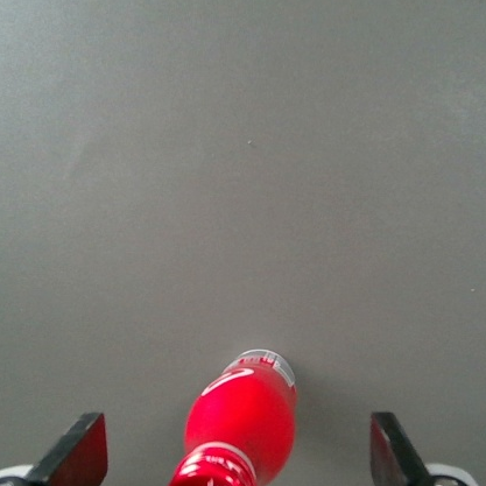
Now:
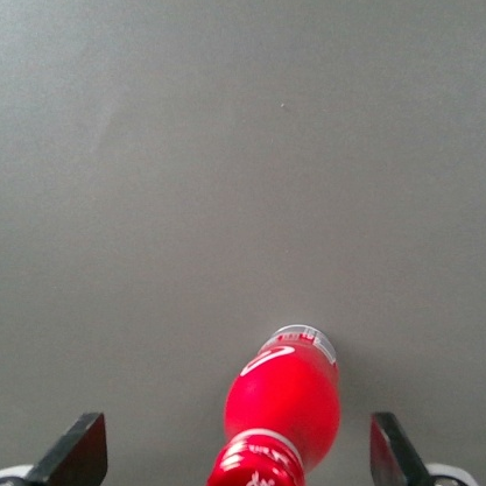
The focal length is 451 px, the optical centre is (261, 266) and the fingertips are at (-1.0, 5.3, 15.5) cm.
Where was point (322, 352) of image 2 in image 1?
[280, 375]
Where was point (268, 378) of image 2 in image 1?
[227, 396]
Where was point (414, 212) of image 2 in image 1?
[370, 245]
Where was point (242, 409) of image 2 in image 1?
[202, 424]
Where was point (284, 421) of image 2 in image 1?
[240, 435]
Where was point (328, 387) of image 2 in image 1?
[283, 407]
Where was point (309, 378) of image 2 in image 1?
[265, 398]
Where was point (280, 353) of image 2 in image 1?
[239, 375]
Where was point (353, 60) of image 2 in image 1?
[315, 103]
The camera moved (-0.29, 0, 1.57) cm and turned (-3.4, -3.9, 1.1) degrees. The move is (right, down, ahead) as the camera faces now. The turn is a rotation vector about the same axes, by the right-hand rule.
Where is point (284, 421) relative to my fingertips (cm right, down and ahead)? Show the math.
In image 1: (240, 435)
Lens distortion: small
Without the rotation = (240, 435) rotated by (3.4, 3.9, -1.1) degrees = (274, 405)
Parallax in y = 405 − 421 = -16 px
Pixels from centre = 405 − 266 = 139 px
Depth = (focal length × move down − pixels from centre × move ahead) / parallax = (451 × 0 − 139 × 1.57) / (-16) = (0 − 218.23) / (-16) = -218.23 / (-16) = 13.6 cm
Right of the camera = (x − centre x) × depth / focal length = (284 − 261) × 13.6 / 451 = 0.7 cm
Down from the camera = (y − centre y) × depth / focal length = (421 − 266) × 13.6 / 451 = 4.7 cm
Offset = (right, down, depth) − fingertips = (0.7, 4.7, 13.6) − (-1.0, 5.3, 15.5) = (1.7, -0.6, -1.9) cm
Between the fingers? yes
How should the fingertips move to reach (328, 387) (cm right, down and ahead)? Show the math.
In image 1: (283, 407)
Lens distortion: small
Without the rotation = (283, 407) rotated by (3.4, 3.9, -1.1) degrees = (316, 378)
Parallax in x = 316 − 328 = -12 px
Pixels from centre = 316 − 261 = 55 px
Depth = (focal length × move right − pixels from centre × move ahead) / parallax = (451 × (-0.29) − 55 × 1.57) / (-12) = (-130.79 − 86.35) / (-12) = -217.14 / (-12) = 18.1 cm
Right of the camera = (x − centre x) × depth / focal length = (328 − 261) × 18.1 / 451 = 2.7 cm
Down from the camera = (y − centre y) × depth / focal length = (387 − 266) × 18.1 / 451 = 4.9 cm
Offset = (right, down, depth) − fingertips = (2.7, 4.9, 18.1) − (-1.0, 5.3, 15.5) = (3.7, -0.4, 2.6) cm
Between the fingers? no
